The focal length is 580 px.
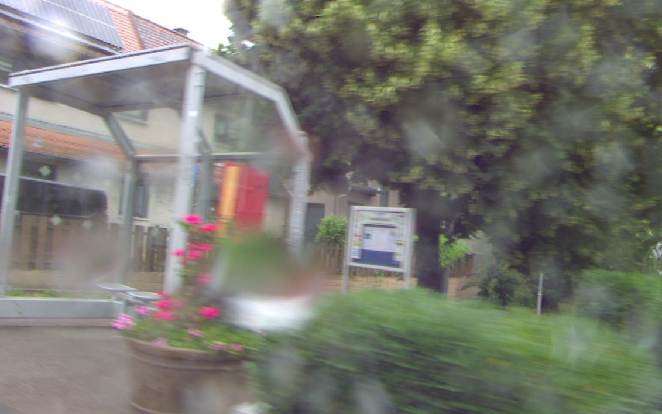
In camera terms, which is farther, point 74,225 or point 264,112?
point 74,225

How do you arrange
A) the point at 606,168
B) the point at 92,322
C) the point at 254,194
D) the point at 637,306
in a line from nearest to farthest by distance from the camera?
the point at 254,194 < the point at 637,306 < the point at 92,322 < the point at 606,168

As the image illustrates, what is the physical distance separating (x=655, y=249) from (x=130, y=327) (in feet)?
98.4

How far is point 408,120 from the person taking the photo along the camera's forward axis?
6265 millimetres

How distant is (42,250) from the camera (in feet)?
35.2

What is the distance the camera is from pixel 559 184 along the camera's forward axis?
25.8 feet

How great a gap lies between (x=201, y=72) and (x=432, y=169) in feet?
9.37

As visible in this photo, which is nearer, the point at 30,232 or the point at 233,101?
the point at 233,101

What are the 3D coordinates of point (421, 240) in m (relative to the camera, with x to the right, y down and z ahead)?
(1.67, 0.60, 10.38)

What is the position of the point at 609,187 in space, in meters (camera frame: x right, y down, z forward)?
(4.35, -0.30, 8.71)

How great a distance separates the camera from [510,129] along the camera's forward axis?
6.47 m

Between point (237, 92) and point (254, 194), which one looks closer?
point (254, 194)

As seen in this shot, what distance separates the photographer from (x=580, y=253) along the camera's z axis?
28.0ft

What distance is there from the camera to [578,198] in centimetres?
782

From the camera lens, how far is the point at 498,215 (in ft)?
24.6

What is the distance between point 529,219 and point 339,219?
997cm

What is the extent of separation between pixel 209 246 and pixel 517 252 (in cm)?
588

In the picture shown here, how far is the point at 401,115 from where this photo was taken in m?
6.30

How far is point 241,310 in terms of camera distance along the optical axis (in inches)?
154

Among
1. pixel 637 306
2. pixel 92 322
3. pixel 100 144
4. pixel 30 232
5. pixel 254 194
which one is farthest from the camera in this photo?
pixel 100 144

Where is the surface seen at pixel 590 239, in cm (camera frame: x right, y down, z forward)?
(405, 48, 867)

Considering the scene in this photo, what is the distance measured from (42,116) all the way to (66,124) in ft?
1.87

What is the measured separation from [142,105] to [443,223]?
755 cm
